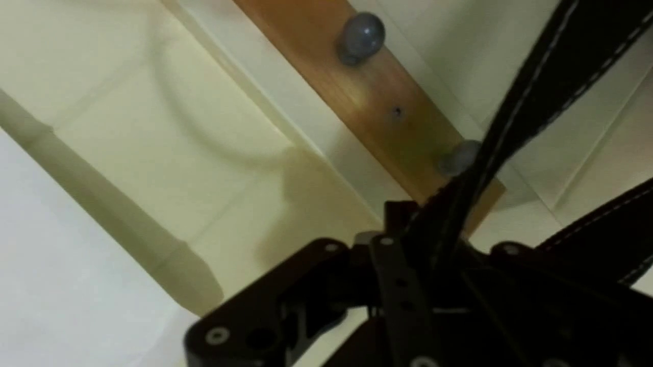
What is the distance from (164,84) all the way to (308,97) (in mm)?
78

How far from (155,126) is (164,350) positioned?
11.3cm

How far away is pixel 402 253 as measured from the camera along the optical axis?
0.118 m

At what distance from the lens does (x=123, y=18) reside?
19.8 centimetres

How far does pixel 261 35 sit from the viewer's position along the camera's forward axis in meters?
0.196

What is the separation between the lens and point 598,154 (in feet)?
0.993

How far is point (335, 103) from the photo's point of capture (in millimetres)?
197

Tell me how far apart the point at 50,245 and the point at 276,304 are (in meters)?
0.134

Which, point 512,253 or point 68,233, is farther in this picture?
point 68,233

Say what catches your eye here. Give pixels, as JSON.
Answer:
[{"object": "strap", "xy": [515, 107]}]

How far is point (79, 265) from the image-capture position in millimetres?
170

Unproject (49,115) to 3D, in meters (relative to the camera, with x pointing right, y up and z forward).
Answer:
(-0.139, 0.034, 0.186)

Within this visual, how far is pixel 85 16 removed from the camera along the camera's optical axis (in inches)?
7.61

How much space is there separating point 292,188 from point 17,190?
128 mm

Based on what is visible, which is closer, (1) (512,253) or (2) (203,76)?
(1) (512,253)

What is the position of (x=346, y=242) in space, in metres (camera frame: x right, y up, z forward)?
(0.010, -0.034, 0.224)

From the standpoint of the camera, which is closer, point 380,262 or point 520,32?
point 380,262

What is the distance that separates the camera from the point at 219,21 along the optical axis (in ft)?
0.628
